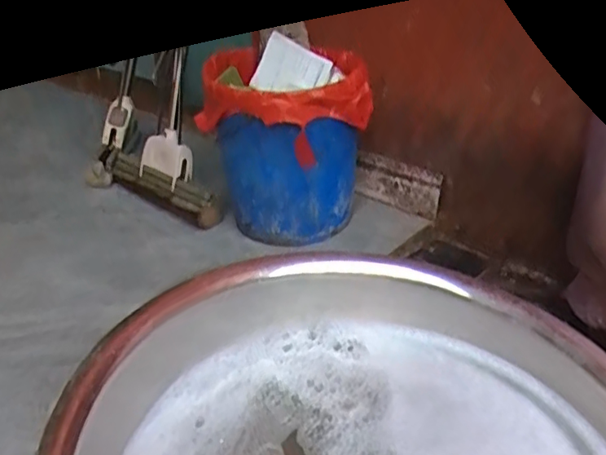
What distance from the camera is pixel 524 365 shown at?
2.418 feet

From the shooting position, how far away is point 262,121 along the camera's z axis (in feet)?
3.152

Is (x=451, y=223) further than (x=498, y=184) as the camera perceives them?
Yes

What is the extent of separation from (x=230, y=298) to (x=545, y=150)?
2.143 ft

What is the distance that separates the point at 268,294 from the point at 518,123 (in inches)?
23.20

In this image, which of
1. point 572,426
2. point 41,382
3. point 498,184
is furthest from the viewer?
point 498,184

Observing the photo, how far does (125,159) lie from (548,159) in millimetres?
1021

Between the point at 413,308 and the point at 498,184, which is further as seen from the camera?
the point at 498,184

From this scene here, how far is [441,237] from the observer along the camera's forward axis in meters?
1.262

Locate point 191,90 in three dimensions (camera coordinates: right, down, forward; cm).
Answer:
(-24.1, -29.4, 122.6)

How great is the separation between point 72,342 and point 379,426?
593 millimetres

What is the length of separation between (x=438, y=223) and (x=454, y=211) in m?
0.043

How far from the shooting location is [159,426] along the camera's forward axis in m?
0.642

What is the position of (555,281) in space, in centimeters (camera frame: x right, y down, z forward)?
(50.2, 10.8, 113.4)

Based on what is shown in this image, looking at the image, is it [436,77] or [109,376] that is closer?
[109,376]

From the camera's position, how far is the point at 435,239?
1.251m

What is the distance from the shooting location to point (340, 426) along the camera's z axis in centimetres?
65.2

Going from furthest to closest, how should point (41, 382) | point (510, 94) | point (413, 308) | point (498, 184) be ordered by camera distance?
point (498, 184)
point (510, 94)
point (41, 382)
point (413, 308)

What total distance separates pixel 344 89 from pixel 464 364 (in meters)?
0.506

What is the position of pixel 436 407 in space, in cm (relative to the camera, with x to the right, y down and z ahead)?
(15.9, 21.3, 67.5)

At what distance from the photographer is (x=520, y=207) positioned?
1.122 meters

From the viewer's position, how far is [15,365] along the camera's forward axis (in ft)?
3.129

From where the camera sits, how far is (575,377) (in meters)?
0.680
